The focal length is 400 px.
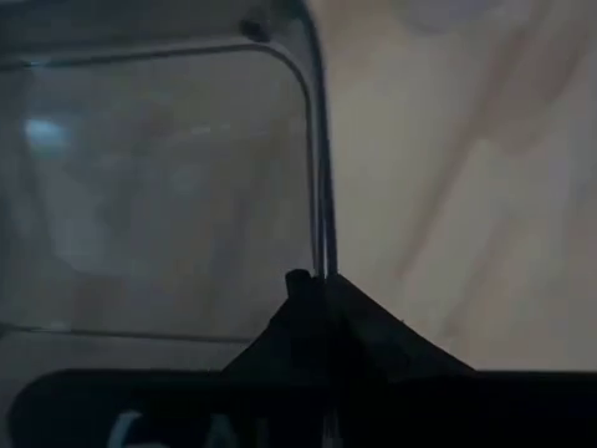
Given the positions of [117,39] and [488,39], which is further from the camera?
[488,39]

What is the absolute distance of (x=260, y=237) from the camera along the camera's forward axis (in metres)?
0.29

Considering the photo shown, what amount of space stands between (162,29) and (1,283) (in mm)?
203

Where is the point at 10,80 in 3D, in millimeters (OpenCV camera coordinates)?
(-185, -92, 254)

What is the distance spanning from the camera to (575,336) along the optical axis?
331 millimetres

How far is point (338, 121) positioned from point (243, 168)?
75 millimetres

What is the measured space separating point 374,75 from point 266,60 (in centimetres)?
7.6

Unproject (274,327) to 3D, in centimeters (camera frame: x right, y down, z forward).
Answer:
(-0.4, 1.9, 7.4)

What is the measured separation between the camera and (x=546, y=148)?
0.997 ft

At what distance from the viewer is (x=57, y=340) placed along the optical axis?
28.1cm

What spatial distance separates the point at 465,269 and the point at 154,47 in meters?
0.27

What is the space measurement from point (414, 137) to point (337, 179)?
0.06m

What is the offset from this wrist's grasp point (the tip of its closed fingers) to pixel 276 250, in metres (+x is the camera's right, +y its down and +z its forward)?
(-0.024, -0.001, 0.181)

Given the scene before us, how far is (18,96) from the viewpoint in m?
0.26

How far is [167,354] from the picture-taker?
29.4 cm

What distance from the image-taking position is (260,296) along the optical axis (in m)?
0.29

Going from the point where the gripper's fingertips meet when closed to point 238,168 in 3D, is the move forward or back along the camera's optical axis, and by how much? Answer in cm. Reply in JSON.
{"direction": "forward", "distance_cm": 16.9}

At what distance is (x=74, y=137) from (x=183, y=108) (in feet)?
0.24

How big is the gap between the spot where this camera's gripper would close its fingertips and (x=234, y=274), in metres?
0.19

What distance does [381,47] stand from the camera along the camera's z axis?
28.0cm

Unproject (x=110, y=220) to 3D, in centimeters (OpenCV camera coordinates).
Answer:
(-13.0, -0.2, 27.4)

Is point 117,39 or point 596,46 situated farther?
point 596,46

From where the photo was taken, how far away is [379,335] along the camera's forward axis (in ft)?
0.23

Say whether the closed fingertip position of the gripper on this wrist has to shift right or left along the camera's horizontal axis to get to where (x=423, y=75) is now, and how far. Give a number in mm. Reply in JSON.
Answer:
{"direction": "right", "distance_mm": 80}

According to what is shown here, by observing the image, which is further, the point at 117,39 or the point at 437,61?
the point at 437,61
